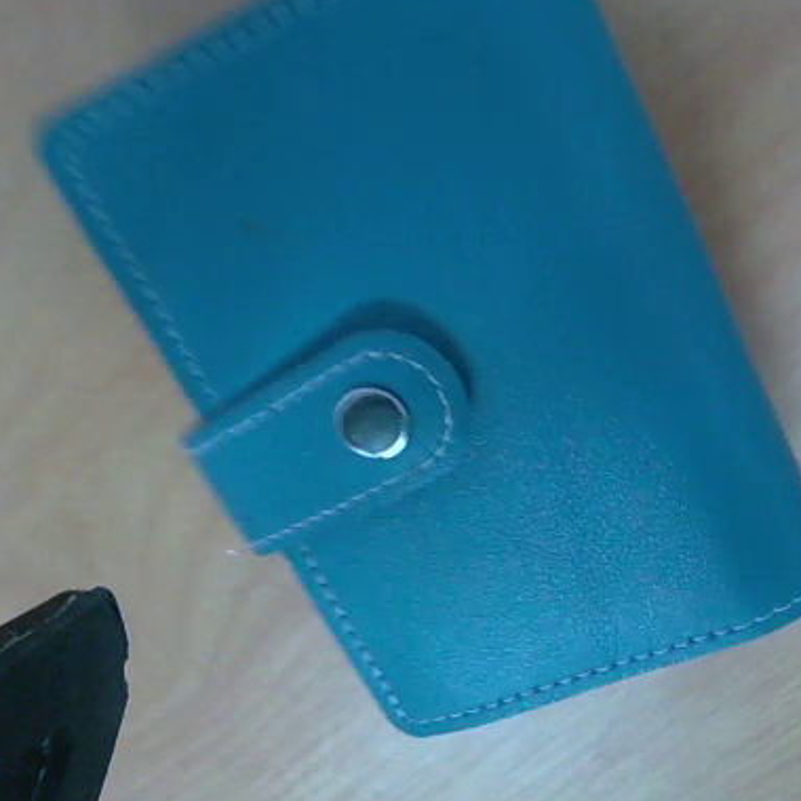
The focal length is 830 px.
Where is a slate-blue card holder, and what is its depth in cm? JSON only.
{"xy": [393, 184], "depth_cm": 9.9}
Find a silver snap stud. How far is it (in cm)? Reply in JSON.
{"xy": [369, 416], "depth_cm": 10.5}
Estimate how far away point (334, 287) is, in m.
0.10
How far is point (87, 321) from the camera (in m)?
0.13
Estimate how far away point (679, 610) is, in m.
0.11
